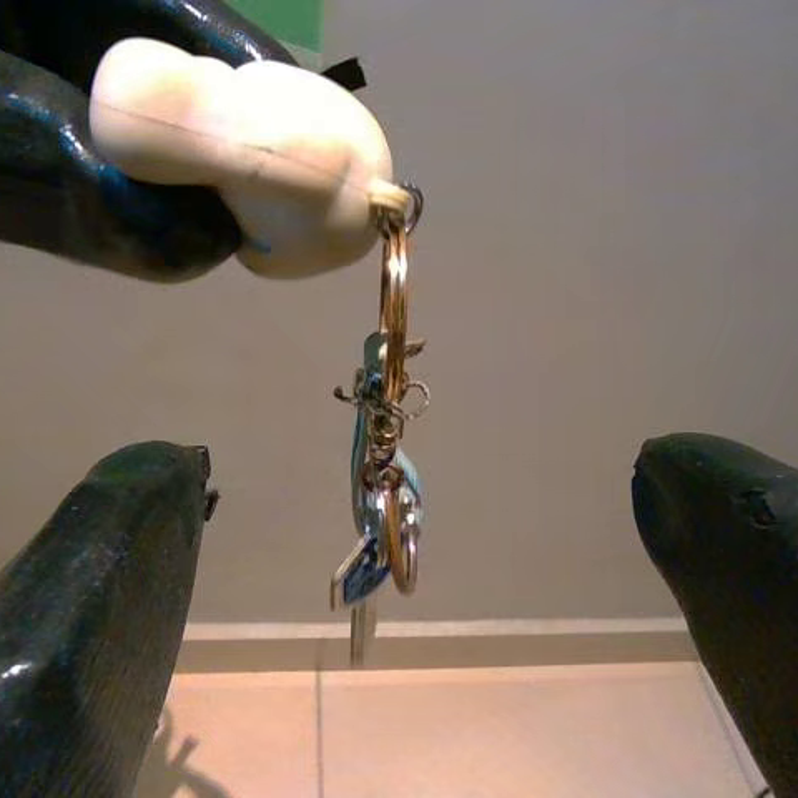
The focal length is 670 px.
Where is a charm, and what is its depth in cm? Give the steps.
Pixel: (246, 150)
Endpoints: (121, 42), (376, 241)
Size in the image = √((376 − 121)² + (241 − 42)²) = 323 px
True size ≈ 3.8 cm
Distance from the camera = focal length × true size ÷ size in the image = 670 × 3.8 ÷ 323 = 7.9 cm
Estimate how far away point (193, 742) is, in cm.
80.3
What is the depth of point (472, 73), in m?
0.385
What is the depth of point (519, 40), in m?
0.375
